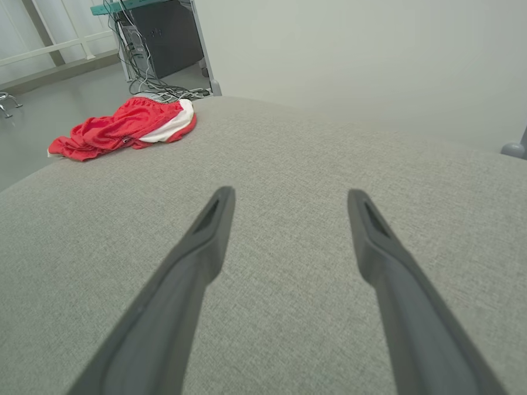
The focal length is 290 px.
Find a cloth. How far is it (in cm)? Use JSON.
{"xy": [148, 121], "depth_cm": 43.2}
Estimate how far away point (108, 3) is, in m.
1.714
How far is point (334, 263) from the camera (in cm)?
22.4
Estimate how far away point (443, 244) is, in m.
0.227
